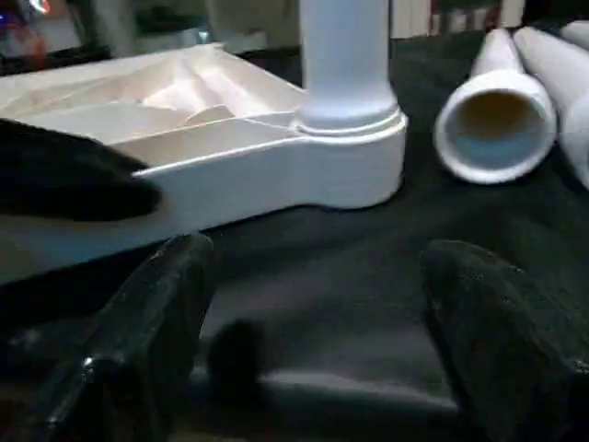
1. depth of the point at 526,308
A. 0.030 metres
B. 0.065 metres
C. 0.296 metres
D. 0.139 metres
B
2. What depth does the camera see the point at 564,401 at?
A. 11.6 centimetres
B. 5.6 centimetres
B
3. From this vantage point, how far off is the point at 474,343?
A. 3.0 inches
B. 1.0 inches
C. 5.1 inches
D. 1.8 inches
A
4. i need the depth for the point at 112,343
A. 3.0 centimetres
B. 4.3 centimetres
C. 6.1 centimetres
C
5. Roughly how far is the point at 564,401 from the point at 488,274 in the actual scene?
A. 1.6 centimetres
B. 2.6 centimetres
B
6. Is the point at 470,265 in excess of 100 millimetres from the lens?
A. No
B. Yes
A
